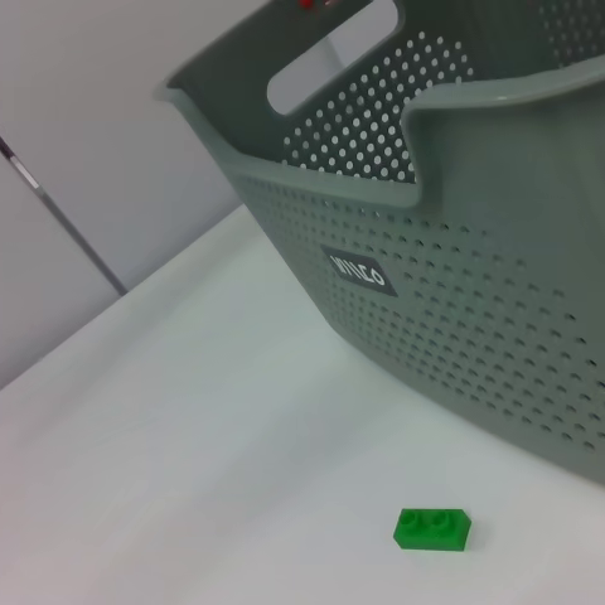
Vertical direction of the small label from the small green block at [421, 530] in the frame: up
The direction the small green block at [421, 530] must move sideways to be horizontally centred in the image is left.
